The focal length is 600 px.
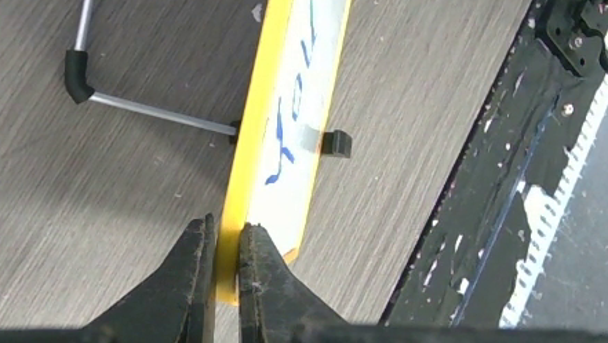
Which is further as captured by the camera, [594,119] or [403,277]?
[594,119]

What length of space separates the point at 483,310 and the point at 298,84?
34.2 cm

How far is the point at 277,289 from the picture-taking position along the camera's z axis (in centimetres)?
9.7

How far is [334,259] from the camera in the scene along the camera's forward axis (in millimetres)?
391

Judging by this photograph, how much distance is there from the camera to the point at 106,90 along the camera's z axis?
0.978 ft

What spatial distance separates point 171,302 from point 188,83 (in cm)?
24.9

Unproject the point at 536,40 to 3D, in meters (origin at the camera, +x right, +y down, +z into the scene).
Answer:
(0.184, -0.105, 0.499)

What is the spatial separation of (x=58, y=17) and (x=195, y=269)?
0.23 meters

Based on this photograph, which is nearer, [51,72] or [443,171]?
[51,72]

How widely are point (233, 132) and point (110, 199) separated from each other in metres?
0.08

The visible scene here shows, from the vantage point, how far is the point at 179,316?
85 mm

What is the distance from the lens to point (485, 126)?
469mm

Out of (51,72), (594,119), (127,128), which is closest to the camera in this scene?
(51,72)

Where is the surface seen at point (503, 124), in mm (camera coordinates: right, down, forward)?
(153, -36, 481)

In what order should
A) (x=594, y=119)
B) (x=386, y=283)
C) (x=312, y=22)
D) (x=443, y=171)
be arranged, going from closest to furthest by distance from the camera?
(x=312, y=22)
(x=386, y=283)
(x=443, y=171)
(x=594, y=119)

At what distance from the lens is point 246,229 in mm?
132

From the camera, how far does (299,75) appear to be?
0.601ft

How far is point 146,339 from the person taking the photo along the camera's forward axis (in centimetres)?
7.5

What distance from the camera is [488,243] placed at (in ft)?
1.56

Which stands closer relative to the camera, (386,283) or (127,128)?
(127,128)

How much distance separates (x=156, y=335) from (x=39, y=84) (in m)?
0.24

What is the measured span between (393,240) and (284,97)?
0.28 metres

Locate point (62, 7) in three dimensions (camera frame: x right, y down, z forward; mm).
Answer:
(-120, -82, 283)
